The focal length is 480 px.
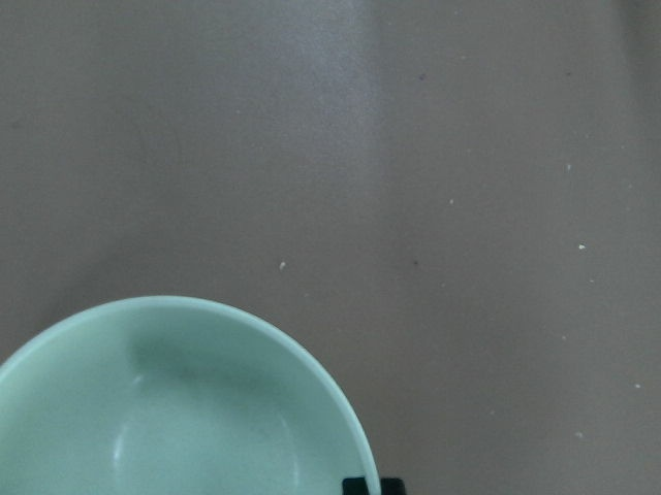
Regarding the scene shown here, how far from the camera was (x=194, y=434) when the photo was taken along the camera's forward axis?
19.2 cm

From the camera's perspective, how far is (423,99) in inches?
8.70

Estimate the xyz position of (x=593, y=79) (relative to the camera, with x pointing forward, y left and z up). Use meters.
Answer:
(0.225, -0.123, 0.079)

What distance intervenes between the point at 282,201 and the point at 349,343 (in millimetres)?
69

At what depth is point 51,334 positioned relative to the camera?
159 mm

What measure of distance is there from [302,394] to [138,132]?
0.14 metres

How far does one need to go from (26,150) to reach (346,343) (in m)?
0.17

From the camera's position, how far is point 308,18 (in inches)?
8.80

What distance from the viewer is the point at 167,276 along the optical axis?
0.677 ft

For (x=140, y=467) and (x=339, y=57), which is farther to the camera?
(x=339, y=57)

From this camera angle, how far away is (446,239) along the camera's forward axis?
21.3cm

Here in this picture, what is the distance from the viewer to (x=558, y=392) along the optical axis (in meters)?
0.21

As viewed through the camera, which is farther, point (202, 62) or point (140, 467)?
point (202, 62)

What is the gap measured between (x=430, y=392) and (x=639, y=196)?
13.2cm

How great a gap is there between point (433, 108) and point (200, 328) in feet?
0.46

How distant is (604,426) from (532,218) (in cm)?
9.5

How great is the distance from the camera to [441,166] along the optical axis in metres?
0.22

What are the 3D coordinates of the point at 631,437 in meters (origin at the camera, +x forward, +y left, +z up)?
(0.206, -0.130, -0.083)

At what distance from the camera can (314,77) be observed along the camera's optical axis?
0.722 feet

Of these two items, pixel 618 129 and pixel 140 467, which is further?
pixel 618 129

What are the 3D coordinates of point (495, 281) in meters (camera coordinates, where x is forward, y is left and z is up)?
(0.212, -0.072, -0.016)
